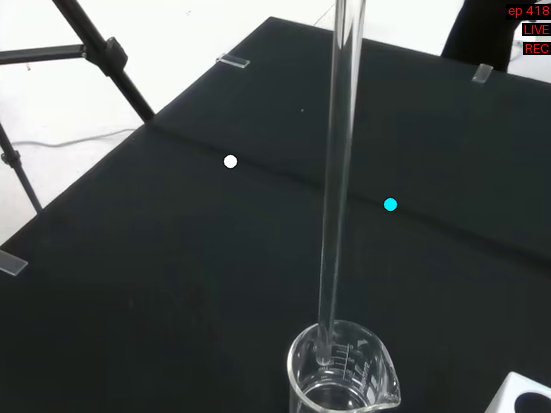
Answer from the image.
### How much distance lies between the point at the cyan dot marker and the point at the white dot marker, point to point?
194 mm

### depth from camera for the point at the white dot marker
654 mm

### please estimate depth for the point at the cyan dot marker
598 mm

